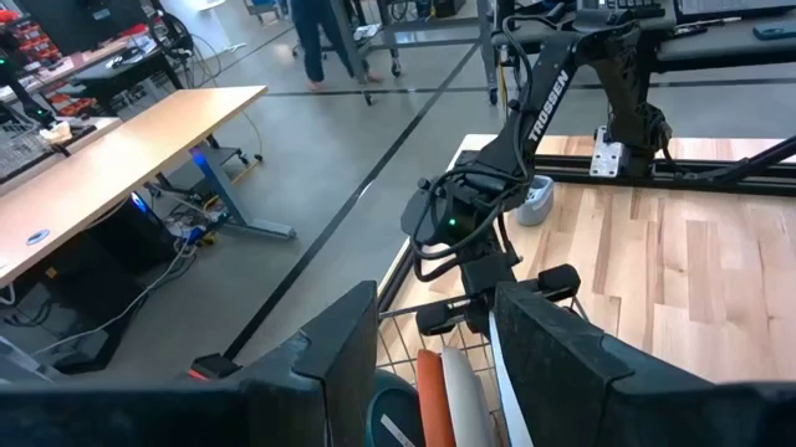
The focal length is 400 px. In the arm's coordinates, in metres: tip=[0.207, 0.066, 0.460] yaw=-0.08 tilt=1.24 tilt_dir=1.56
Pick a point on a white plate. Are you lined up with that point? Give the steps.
White plate: at (470, 420)
Where the gripper would land if lowered vertically: below the picture
Offset right in the picture ≈ -0.008 m
Offset up in the picture ≈ 0.095 m
Picture right, in the arm's axes = (cos(yaw), sin(yaw)) = (cos(-0.08), sin(-0.08)) = (0.997, -0.080)
Picture up, in the arm's axes = (-sin(yaw), cos(yaw)) = (0.080, 0.997)
Move = offset right × picture right + offset up × picture up = -0.008 × (0.997, -0.080) + 0.095 × (0.080, 0.997) = (0.000, 0.095) m
New position = tip + move = (0.207, 0.066) + (0.000, 0.095) = (0.207, 0.161) m
Length of the move = √(0.000² + 0.095²) = 0.095 m
Lined up (within 0.02 m)? 0.095 ≥ 0.02, so no
